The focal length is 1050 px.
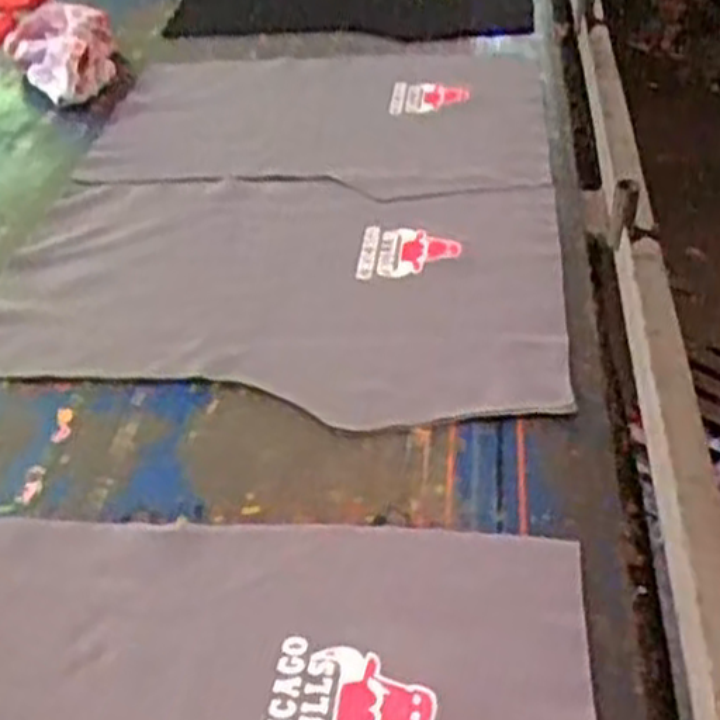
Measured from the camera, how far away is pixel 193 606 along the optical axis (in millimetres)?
599

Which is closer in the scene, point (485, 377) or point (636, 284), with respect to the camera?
point (485, 377)

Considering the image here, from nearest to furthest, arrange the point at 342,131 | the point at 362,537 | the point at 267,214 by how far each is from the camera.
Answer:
the point at 362,537 < the point at 267,214 < the point at 342,131

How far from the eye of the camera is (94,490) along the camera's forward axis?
27.09 inches

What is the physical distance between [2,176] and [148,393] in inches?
16.94

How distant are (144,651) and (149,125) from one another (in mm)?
729

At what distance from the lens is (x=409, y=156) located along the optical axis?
3.338 ft

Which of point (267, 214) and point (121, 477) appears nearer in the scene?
point (121, 477)

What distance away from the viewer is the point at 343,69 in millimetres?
1249

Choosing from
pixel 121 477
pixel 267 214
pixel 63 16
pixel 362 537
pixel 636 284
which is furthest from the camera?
pixel 63 16

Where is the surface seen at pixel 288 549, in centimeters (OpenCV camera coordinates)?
(-4.2, 11.2, 62.8)

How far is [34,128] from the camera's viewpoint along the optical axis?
1.15 meters

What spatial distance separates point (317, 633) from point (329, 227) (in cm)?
43.2

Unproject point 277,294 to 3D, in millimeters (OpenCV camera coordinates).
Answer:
(-64, -52, 828)

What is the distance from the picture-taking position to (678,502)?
1.946ft

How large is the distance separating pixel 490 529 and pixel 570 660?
106mm

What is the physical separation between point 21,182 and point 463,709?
0.74m

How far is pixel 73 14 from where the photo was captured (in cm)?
127.5

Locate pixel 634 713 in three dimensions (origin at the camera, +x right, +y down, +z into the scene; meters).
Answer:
(0.141, 0.181, 0.536)

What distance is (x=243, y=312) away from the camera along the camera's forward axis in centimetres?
81.2

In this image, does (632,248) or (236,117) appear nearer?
(632,248)

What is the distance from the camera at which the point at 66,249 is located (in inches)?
36.62

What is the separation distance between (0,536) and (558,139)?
0.66m
